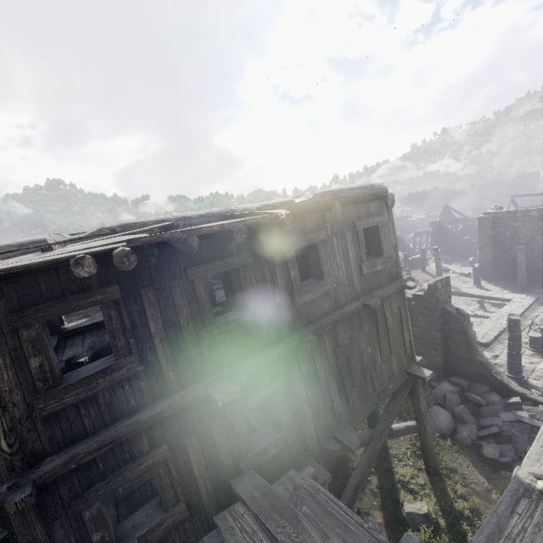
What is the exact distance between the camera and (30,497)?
327 centimetres

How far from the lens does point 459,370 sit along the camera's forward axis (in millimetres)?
13242

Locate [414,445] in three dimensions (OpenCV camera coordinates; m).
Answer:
(5.57, 6.79, 10.58)

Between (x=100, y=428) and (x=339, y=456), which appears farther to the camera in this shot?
(x=339, y=456)

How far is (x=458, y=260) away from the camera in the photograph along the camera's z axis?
36.9m

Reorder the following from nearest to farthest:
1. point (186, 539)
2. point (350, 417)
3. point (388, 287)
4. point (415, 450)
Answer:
point (186, 539) → point (350, 417) → point (388, 287) → point (415, 450)

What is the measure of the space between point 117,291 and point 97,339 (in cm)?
565

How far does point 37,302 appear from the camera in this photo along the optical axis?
3662mm

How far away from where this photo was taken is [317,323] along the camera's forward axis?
20.8 feet

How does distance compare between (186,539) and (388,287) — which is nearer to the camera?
(186,539)

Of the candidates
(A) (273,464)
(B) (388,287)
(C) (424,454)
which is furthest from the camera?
(C) (424,454)

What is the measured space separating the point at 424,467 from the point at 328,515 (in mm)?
8325

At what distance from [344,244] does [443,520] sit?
8623 mm

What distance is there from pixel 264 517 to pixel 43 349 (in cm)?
396

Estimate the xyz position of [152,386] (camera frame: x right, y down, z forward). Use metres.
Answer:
(-1.95, 1.88, 4.43)

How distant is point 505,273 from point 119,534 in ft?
113

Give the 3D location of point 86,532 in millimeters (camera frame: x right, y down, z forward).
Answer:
(-2673, 3761, 3914)

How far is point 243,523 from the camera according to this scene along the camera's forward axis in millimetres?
4027

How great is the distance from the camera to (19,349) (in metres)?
3.55

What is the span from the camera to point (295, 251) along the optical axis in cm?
857

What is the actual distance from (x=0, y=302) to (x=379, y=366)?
26.8 ft

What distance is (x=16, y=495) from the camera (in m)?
3.29

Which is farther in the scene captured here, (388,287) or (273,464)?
(388,287)
